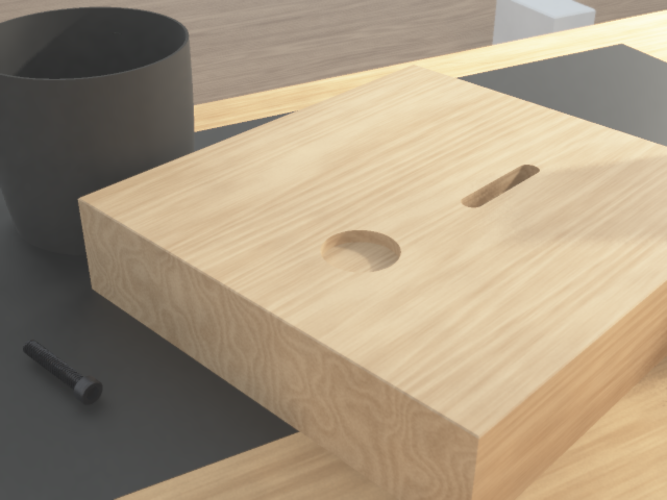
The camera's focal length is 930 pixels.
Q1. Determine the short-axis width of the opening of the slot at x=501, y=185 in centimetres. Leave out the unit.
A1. 0.9

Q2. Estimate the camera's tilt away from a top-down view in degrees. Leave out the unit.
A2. 58

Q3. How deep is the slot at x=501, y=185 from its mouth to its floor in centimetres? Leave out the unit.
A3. 0.8

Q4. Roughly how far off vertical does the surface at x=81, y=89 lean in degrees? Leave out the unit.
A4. 0

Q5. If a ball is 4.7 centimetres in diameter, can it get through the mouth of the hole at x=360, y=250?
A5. no

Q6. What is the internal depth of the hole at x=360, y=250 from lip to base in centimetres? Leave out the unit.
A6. 0.5

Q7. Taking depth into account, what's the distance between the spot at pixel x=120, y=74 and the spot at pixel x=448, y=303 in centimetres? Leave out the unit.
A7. 16.2

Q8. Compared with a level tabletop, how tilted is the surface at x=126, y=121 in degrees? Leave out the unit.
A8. 89

